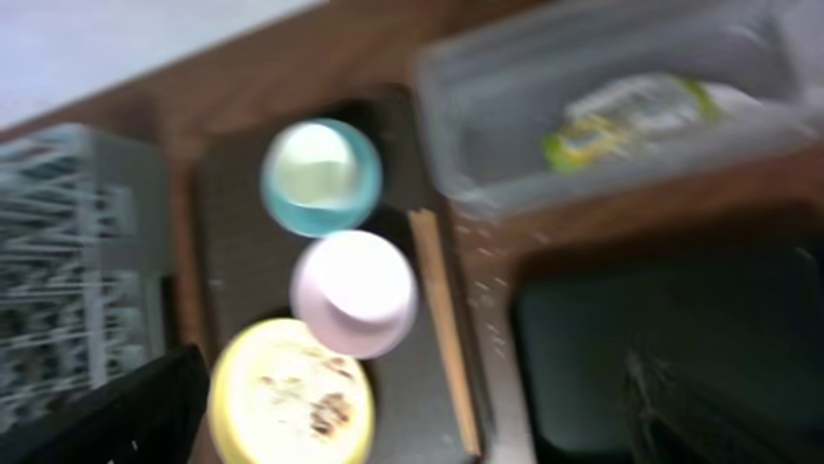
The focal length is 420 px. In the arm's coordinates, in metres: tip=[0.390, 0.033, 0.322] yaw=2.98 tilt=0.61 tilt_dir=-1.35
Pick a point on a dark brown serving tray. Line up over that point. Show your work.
Dark brown serving tray: pixel (250, 250)
Going straight down, the gripper lands at: (495, 308)
Offset right in the picture ≈ -0.276 m
Offset up in the picture ≈ 0.061 m
Picture right, in the arm's axes = (cos(yaw), sin(yaw)) = (cos(2.98), sin(2.98)) = (-0.987, 0.161)
Picture up, in the arm's axes = (-sin(yaw), cos(yaw)) = (-0.161, -0.987)
Move = offset right · picture right + offset up · picture up = -0.276 · (-0.987, 0.161) + 0.061 · (-0.161, -0.987) = (0.263, -0.105) m
Goal = tip + move = (0.390, 0.033) + (0.263, -0.105) = (0.653, -0.072) m
Distance to move = √(0.263² + (-0.105)²) = 0.283 m
Lined up before the move (within 0.02 m)? 0.283 ≥ 0.02, so no
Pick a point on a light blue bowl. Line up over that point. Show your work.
Light blue bowl: pixel (307, 221)
Going straight down, the gripper lands at: (495, 308)
Offset right in the picture ≈ -0.184 m
Offset up in the picture ≈ 0.086 m
Picture right, in the arm's axes = (cos(yaw), sin(yaw)) = (cos(2.98), sin(2.98)) = (-0.987, 0.161)
Picture up, in the arm's axes = (-sin(yaw), cos(yaw)) = (-0.161, -0.987)
Move = offset right · picture right + offset up · picture up = -0.184 · (-0.987, 0.161) + 0.086 · (-0.161, -0.987) = (0.168, -0.115) m
Goal = tip + move = (0.390, 0.033) + (0.168, -0.115) = (0.558, -0.082) m
Distance to move = √(0.168² + (-0.115)²) = 0.204 m
Lined up before the move (within 0.02 m)? 0.204 ≥ 0.02, so no
